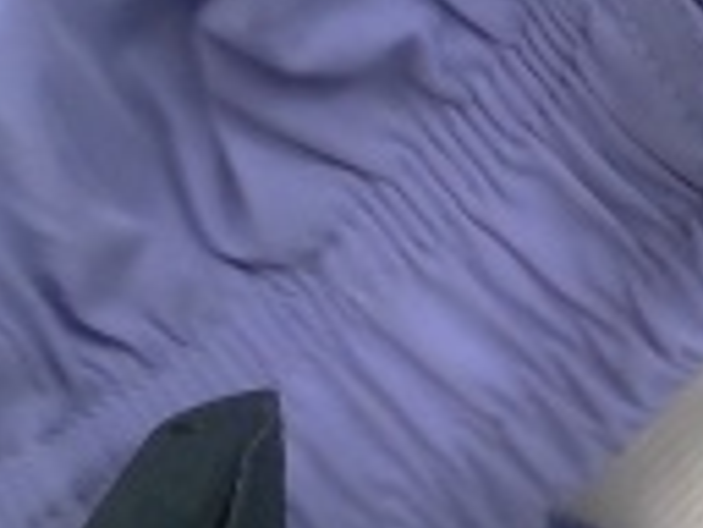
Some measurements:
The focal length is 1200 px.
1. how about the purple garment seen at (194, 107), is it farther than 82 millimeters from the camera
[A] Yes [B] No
A
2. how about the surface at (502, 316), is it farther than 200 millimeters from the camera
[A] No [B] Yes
A
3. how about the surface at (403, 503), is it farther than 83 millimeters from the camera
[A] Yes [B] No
A
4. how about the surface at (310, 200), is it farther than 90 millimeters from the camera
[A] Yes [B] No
A
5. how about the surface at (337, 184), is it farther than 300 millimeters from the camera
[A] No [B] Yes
A
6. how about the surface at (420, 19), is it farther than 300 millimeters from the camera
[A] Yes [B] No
B
